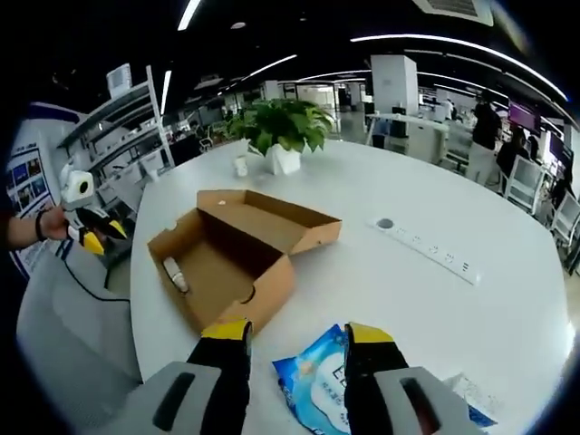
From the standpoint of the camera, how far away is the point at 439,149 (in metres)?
2.274

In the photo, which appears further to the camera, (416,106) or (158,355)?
(416,106)

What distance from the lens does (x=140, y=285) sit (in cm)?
34.8

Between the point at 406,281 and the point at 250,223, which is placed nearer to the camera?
the point at 406,281

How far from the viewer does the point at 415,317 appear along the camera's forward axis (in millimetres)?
235

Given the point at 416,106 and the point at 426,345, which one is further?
the point at 416,106

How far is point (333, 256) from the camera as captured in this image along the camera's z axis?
0.362 metres

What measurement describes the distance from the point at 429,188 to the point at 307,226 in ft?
1.491

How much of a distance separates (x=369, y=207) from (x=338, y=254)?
7.49 inches

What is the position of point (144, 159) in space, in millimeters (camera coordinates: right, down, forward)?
(-1766, -864, 1560)

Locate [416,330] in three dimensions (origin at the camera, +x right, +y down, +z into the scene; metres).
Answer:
(0.177, 0.144, 0.219)

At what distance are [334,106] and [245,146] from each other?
17.929 ft

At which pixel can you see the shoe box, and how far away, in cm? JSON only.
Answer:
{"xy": [231, 254], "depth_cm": 39.5}

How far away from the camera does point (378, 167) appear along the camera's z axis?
691 millimetres

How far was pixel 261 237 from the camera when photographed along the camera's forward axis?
29.6 cm

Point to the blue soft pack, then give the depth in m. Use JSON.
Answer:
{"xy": [313, 385], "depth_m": 0.165}

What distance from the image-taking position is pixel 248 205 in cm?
51.4

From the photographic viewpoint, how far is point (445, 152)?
2059 mm

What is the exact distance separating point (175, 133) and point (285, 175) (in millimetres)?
5722
